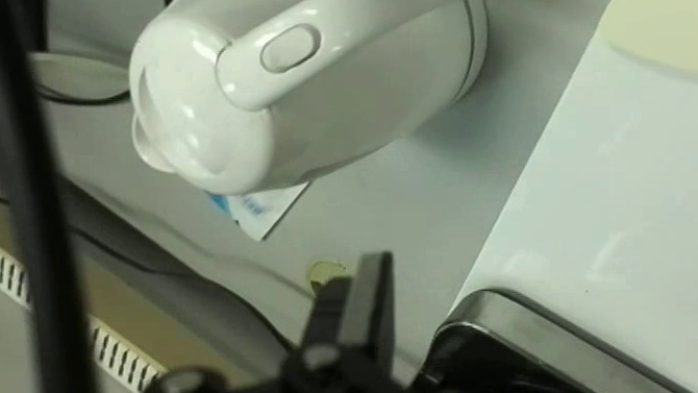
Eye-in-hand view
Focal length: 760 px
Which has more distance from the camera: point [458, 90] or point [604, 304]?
Point [458, 90]
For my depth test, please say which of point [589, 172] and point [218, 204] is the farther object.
Point [218, 204]
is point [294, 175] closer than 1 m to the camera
Yes
